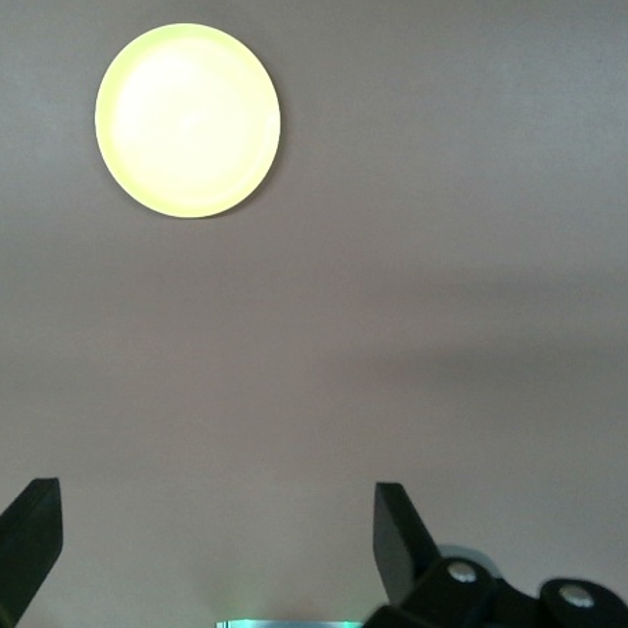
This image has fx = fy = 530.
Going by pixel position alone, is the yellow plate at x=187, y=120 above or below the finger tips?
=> above
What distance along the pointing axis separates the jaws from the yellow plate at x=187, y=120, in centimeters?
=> 39.9 cm
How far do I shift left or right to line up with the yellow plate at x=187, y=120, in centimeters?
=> 5.8 cm to the left
